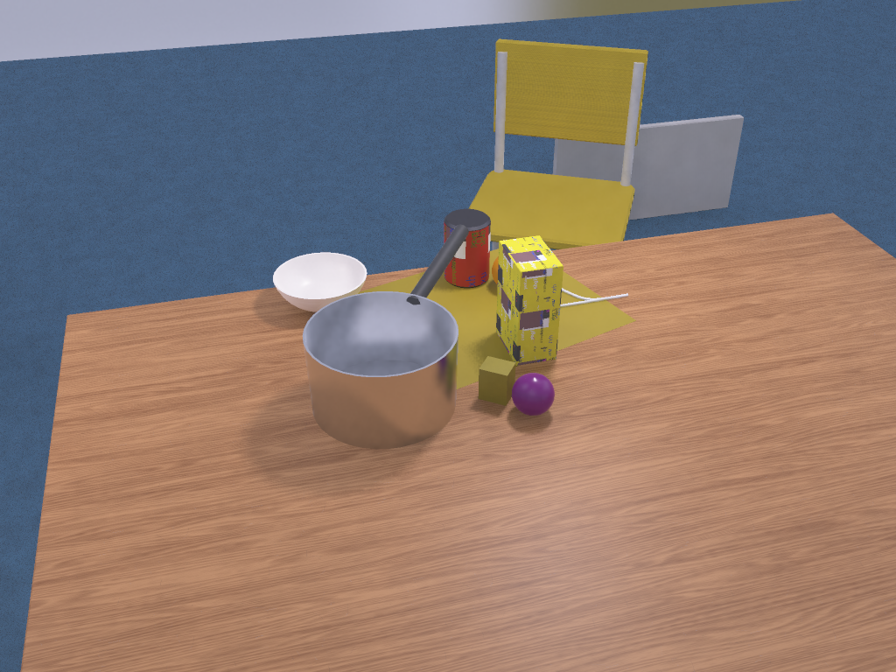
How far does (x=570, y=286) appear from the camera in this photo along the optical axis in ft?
4.982

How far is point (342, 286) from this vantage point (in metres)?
1.504

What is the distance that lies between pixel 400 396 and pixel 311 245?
2.338 meters

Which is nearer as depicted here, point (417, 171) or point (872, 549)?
point (872, 549)

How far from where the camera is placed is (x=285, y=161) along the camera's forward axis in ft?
13.247

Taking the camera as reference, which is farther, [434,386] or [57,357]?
[57,357]

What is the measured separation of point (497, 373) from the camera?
123.5 centimetres

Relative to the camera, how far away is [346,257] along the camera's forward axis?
150.6 cm

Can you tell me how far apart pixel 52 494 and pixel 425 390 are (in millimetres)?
462

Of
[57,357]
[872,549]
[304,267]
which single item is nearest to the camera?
[872,549]

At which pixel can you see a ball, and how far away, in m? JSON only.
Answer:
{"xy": [533, 394], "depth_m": 1.204}

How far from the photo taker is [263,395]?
4.188 ft

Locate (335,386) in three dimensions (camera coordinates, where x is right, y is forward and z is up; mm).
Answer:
(-138, 1144, -62)

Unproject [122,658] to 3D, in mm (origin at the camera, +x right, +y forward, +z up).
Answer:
(-322, 922, -318)

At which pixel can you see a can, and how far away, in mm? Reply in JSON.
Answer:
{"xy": [472, 249], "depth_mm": 1472}

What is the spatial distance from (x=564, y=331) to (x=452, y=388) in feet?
0.890

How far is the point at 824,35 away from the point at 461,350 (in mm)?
5127

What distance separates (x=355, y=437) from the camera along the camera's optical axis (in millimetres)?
1179

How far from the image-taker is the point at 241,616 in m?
0.965
